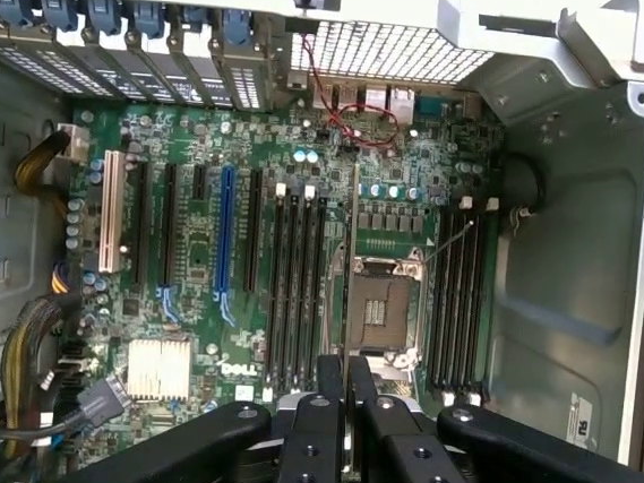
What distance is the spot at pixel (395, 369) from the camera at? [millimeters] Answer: Maybe 346 millimeters.
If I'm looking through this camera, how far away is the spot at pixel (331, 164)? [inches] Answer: It's about 13.1 inches away.
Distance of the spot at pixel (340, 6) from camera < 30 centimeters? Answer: yes
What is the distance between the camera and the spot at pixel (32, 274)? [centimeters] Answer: It's 29.3 centimeters away.
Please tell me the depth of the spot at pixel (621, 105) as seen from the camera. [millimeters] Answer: It's about 212 millimeters away.
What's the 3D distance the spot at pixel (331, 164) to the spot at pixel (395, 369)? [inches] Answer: That's roughly 6.5 inches.
